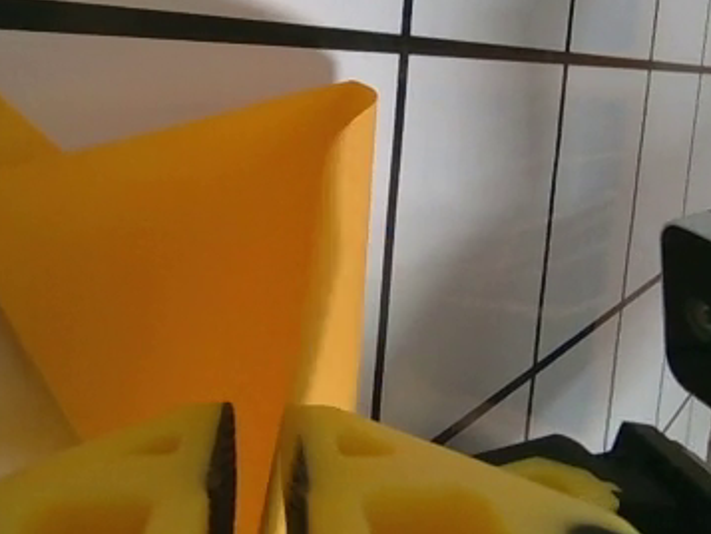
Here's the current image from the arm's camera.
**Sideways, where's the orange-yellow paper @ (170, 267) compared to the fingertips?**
Roughly 1.2 centimetres left.

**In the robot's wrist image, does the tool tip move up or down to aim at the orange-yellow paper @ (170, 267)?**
Head up to aim at the orange-yellow paper @ (170, 267).

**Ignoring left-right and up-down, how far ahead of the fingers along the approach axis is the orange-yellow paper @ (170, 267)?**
1.9 centimetres more.

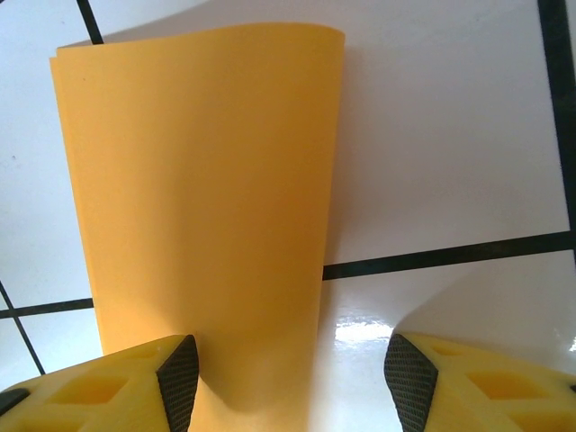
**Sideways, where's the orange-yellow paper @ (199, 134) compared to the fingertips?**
Roughly 2.3 centimetres left.

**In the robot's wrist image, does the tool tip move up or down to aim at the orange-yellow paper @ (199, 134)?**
Head up to aim at the orange-yellow paper @ (199, 134).

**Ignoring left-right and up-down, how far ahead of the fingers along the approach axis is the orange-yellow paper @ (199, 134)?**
1.5 centimetres more.

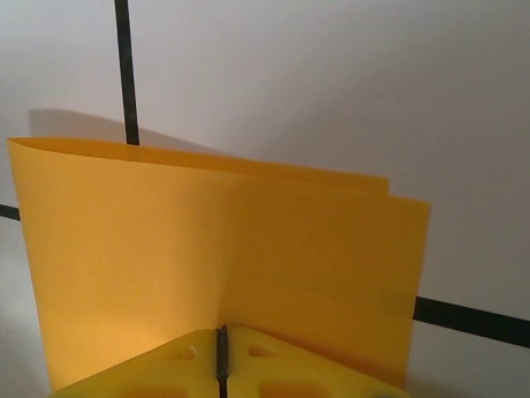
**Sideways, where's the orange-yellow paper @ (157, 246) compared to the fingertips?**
Roughly 1.4 centimetres left.

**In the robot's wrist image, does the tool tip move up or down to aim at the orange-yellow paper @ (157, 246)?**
Head up to aim at the orange-yellow paper @ (157, 246).

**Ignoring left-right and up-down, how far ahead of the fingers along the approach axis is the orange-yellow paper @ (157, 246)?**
1.3 centimetres more.

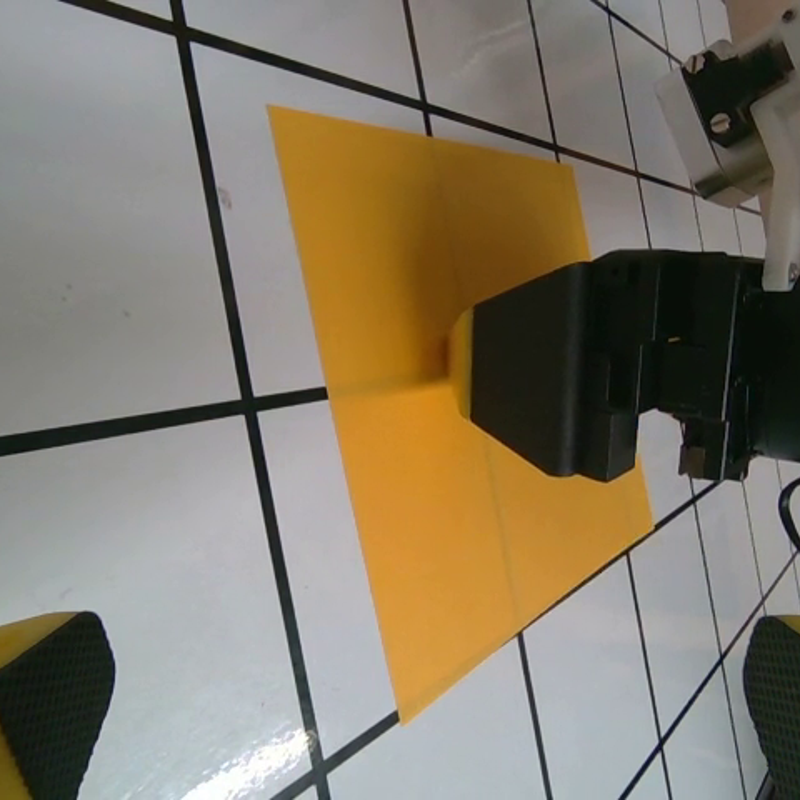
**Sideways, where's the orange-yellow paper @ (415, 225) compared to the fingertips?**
Roughly 0.3 centimetres left.

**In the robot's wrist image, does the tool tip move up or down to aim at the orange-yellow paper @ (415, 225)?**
Head up to aim at the orange-yellow paper @ (415, 225).

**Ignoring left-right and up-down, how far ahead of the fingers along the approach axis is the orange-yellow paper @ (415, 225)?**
16.9 centimetres more.

